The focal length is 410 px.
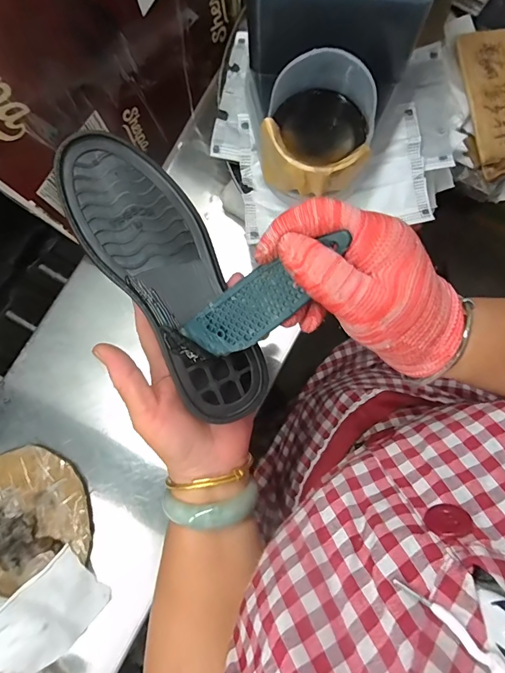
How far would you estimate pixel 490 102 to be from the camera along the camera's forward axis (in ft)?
1.292

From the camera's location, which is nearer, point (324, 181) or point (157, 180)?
point (157, 180)

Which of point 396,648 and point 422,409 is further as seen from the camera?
point 422,409

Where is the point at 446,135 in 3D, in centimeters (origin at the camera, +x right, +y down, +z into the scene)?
(18.7, -19.4, 37.9)

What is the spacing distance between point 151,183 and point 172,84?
168mm

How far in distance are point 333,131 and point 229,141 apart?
0.100 metres

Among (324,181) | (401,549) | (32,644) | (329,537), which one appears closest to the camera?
(401,549)

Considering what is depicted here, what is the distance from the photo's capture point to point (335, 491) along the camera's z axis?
0.876 feet

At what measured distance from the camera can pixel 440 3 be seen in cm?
39.9

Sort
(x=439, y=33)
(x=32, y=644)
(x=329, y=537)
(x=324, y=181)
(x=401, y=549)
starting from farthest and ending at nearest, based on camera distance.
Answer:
(x=439, y=33) → (x=32, y=644) → (x=324, y=181) → (x=329, y=537) → (x=401, y=549)

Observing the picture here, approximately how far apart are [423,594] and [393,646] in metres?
0.027

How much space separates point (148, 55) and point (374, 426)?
0.394 metres

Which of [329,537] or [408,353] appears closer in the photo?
[408,353]

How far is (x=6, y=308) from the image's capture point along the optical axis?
461 mm

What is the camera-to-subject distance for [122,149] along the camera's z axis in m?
0.279

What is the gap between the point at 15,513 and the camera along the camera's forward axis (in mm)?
386

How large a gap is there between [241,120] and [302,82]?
0.097 m

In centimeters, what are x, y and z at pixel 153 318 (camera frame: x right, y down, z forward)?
(-6.5, -1.3, 27.0)

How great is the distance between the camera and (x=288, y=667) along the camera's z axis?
0.201 meters

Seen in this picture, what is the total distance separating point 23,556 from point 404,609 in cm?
34.0

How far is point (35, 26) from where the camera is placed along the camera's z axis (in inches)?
9.35

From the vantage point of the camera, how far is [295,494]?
41.3 cm

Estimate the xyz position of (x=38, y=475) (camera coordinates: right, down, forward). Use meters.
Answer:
(-0.202, 0.130, 0.396)
